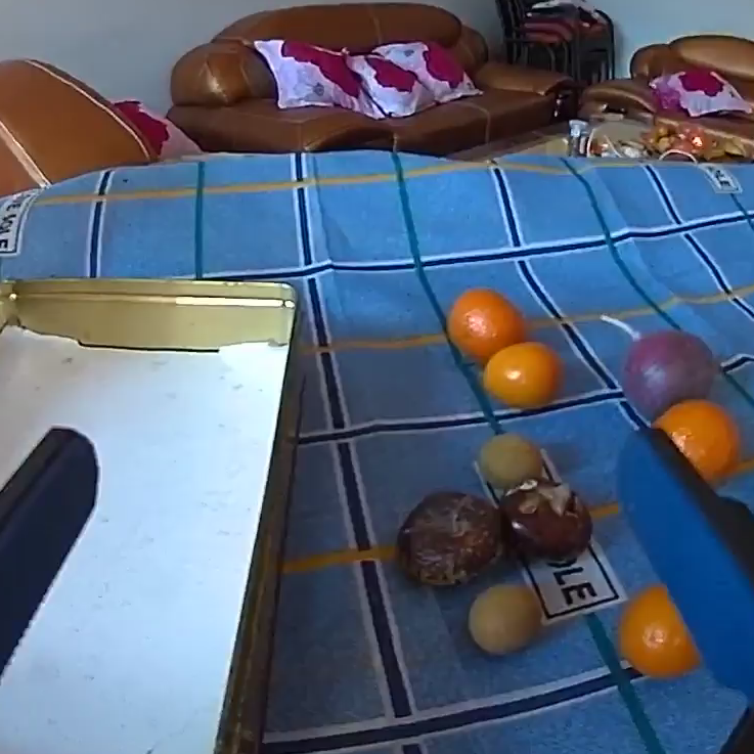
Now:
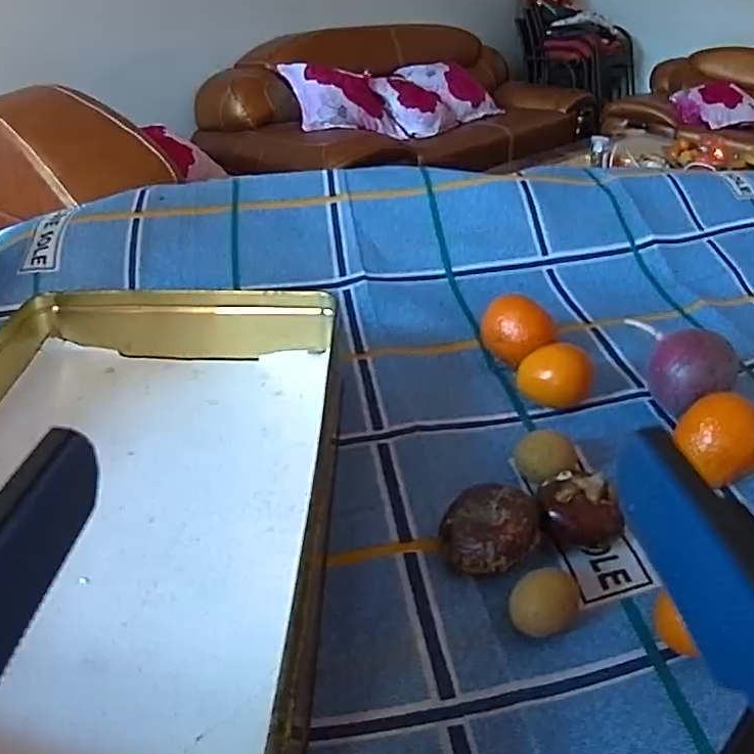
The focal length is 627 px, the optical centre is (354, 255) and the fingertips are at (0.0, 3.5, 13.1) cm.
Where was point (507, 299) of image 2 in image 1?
[476, 293]
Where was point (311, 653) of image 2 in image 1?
[264, 664]
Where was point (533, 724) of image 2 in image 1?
[491, 745]
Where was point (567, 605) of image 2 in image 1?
[529, 620]
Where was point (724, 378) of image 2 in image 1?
[703, 381]
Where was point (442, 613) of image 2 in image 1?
[399, 626]
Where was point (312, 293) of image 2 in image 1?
[274, 283]
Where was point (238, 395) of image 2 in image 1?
[197, 388]
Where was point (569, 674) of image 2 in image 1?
[529, 693]
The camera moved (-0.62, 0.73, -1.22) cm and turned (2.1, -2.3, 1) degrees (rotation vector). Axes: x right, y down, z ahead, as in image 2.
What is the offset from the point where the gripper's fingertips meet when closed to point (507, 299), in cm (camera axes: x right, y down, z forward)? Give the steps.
Match in image 1: (476, 293)
Lens distortion: small
Corrected for the turn = (476, 293) rotated by (-2.1, 2.3, -1) degrees = (504, 314)
Disparity in y = 314 - 299 = 15 px
Pixels from centre = 314 - 255 = 59 px
Depth = (focal length * move down - pixels from centre * move ahead) / disparity = (627 * 0.73 - 59 * (-1.22)) / 15 = (457.71 - (-71.98)) / 15 = 529.69 / 15 = 35.3 cm
Right of the camera ≈ 8.9 cm
Down from the camera ≈ 2.5 cm
From the fingertips = (right, down, depth) - fingertips = (8.9, 2.5, 35.3) - (0.0, 3.5, 13.1) = (8.9, -1.0, 22.2) cm
Would closing now pinch that exact spot? no
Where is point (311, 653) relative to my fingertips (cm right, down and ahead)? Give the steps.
Match in image 1: (264, 664)
Lens distortion: too large to triangulate
Depth ≈ 17.6 cm
Right of the camera ≈ -1.4 cm
Down from the camera ≈ 13.1 cm
From the fingertips = (right, down, depth) - fingertips = (-1.4, 13.1, 17.6) - (0.0, 3.5, 13.1) = (-1.4, 9.6, 4.5) cm
Would closing now pinch that exact spot? no
